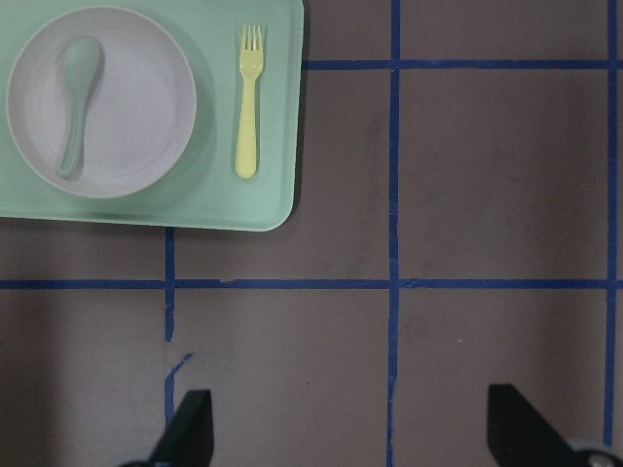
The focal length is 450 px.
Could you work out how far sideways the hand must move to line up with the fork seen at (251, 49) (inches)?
left by 3.2 in
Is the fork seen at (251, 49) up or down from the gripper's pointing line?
up
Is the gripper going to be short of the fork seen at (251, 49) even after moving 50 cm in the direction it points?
nope
